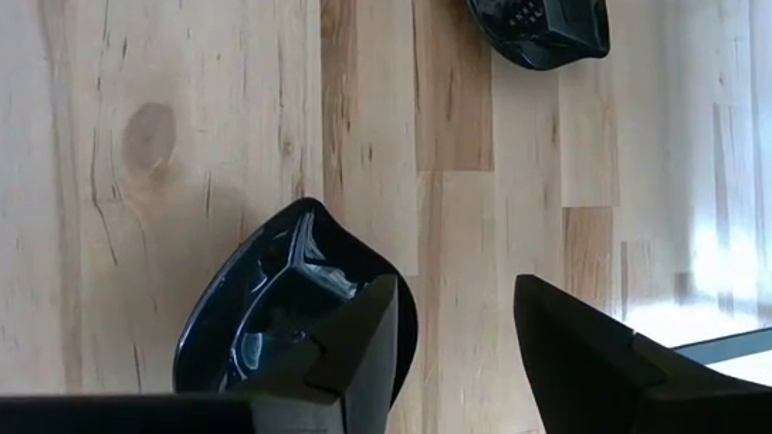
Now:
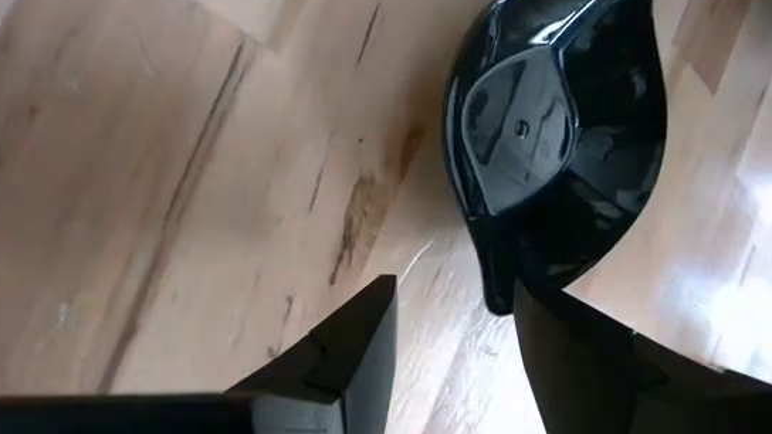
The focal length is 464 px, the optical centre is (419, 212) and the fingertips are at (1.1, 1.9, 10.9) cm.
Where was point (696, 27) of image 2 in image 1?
[435, 139]
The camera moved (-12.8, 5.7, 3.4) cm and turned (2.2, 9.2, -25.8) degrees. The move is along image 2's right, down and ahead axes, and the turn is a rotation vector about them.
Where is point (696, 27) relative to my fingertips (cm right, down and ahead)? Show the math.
Match in image 1: (435, 139)
Lens distortion: small
Without the rotation = (435, 139) rotated by (-2.2, -9.2, 25.8) degrees = (389, 154)
Parallax in x = 389 - 696 = -307 px
Pixels from centre = 389 - 419 = -30 px
Depth = (focal length * move right - pixels from centre * move ahead) / parallax = (464 * (-12.8) - (-30) * 3.4) / (-307) = (-5939.2 - (-102)) / (-307) = -5837.2 / (-307) = 19.0 cm
Right of the camera ≈ 11.5 cm
Down from the camera ≈ -7.7 cm
Offset = (right, down, depth) - fingertips = (11.5, -7.7, 19.0) - (1.1, 1.9, 10.9) = (10.4, -9.6, 8.1) cm
Between the fingers? no
